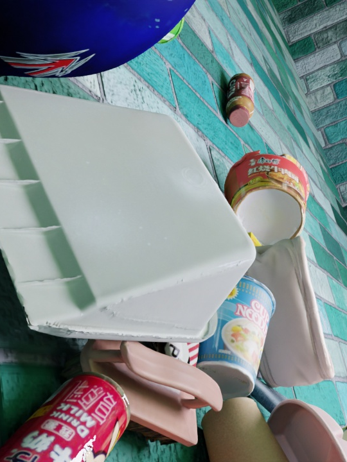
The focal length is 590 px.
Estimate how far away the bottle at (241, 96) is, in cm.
121.6
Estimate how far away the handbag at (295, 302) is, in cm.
84.3
